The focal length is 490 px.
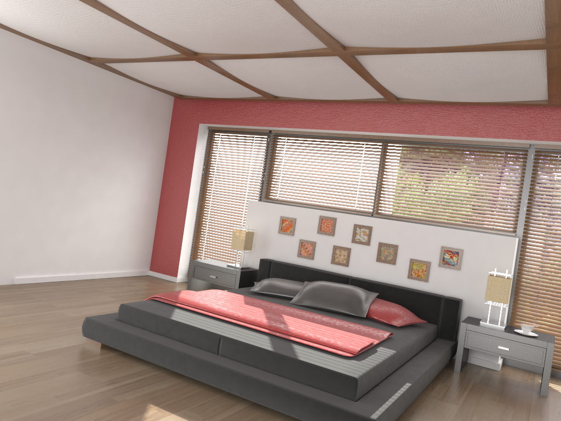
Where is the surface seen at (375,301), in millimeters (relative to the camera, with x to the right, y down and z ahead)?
(851, 821, 4374)

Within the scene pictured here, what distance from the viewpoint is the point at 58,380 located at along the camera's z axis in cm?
278

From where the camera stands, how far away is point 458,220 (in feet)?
16.0

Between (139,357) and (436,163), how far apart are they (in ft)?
11.3

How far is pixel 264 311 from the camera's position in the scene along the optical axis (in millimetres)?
3728

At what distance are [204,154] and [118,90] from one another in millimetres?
1353

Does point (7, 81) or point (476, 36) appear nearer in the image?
point (476, 36)

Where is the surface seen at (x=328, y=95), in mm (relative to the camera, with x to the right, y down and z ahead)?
(476, -1145, 4823)

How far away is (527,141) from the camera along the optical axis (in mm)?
4519

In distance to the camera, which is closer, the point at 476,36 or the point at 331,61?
the point at 476,36

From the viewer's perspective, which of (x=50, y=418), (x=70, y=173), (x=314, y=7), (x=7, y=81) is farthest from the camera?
(x=70, y=173)

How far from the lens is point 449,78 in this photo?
370cm

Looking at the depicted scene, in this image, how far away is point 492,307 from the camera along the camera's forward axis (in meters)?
4.41

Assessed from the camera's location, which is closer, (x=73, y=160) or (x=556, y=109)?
(x=556, y=109)

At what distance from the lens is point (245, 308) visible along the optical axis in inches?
147

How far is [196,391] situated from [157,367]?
436mm

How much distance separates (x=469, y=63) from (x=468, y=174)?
1.76 meters

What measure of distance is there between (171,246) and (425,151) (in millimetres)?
3457

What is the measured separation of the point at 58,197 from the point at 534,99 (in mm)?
4782

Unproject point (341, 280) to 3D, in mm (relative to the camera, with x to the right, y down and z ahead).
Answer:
(622, 717, 4945)

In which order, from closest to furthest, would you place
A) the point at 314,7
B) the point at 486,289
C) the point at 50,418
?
the point at 50,418 < the point at 314,7 < the point at 486,289

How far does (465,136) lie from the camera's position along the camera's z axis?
4722mm

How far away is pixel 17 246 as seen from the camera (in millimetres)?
4948
